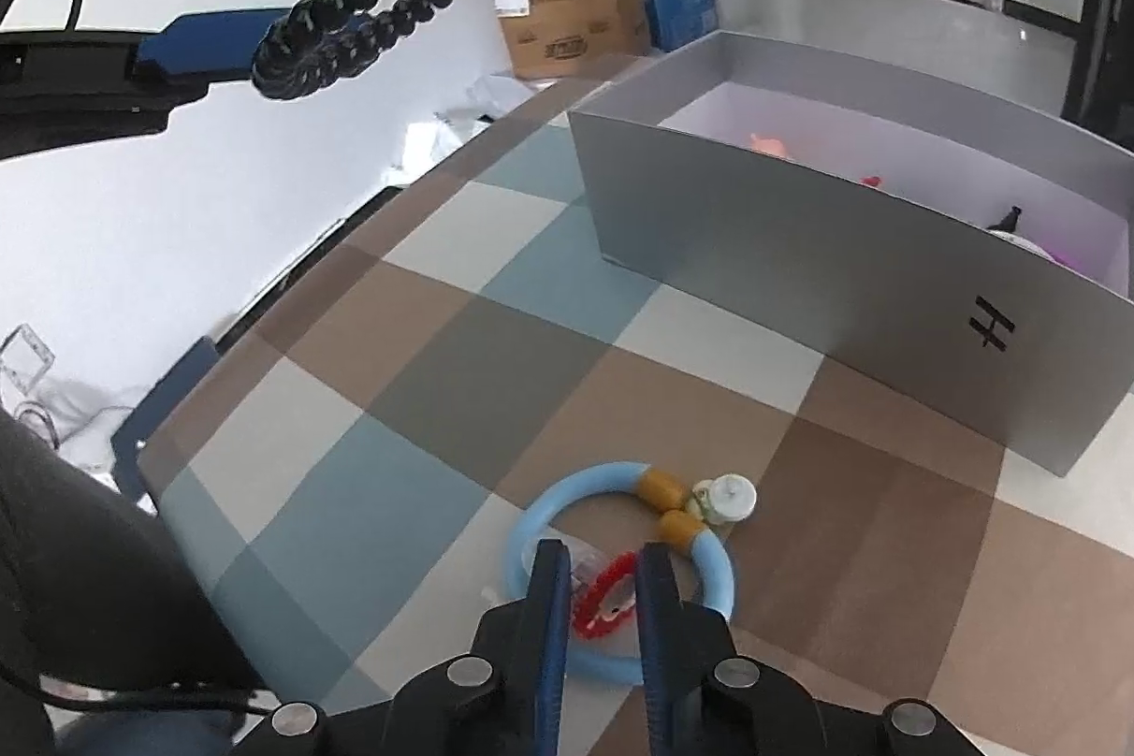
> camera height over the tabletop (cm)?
Approximately 13.7cm.
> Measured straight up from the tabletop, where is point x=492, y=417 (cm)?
Approximately 0.0cm.
